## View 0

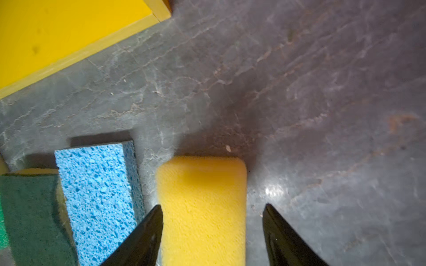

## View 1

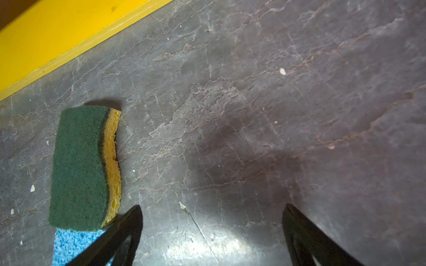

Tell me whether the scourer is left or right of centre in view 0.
left
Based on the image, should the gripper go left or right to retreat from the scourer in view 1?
right
